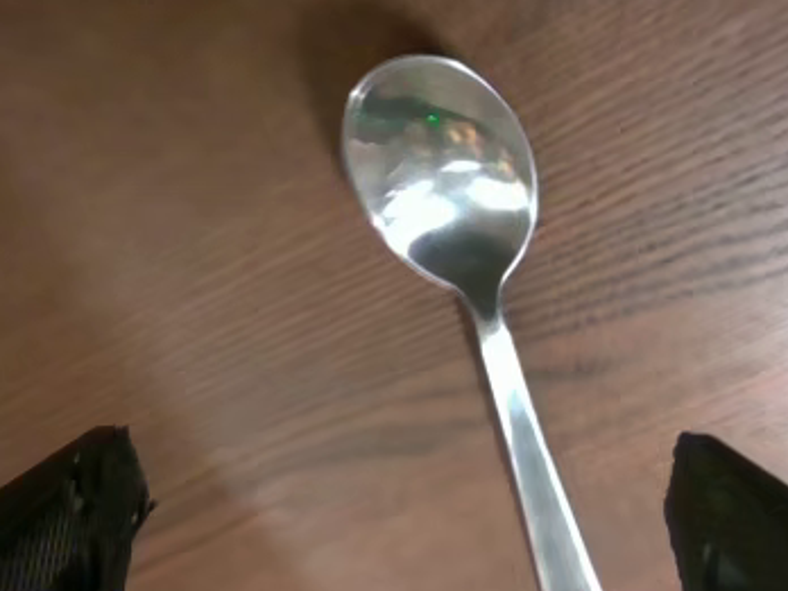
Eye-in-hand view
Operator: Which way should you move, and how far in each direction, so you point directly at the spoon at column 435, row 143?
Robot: Right 0.3 inches / up 0.4 inches.
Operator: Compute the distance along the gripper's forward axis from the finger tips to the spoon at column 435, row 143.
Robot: About 3.5 inches.
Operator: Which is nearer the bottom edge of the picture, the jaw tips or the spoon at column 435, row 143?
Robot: The jaw tips.
